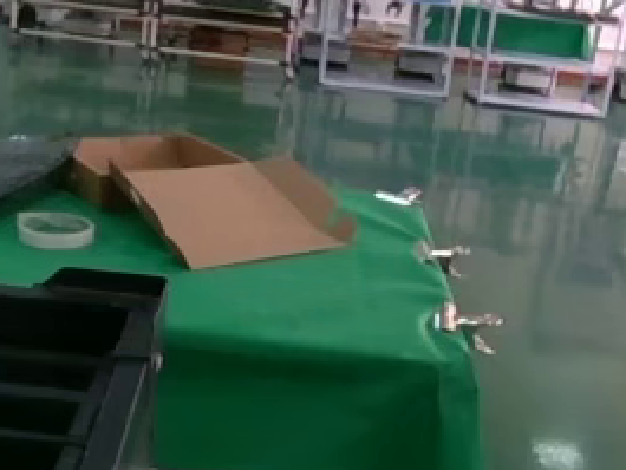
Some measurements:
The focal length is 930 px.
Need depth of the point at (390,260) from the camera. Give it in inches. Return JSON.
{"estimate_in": 46.2}
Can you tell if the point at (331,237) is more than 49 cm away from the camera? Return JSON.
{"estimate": true}
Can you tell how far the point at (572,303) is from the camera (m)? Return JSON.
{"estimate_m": 3.617}
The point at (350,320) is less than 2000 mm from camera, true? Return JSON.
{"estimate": true}
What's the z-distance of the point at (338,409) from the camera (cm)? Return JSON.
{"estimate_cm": 92.2}
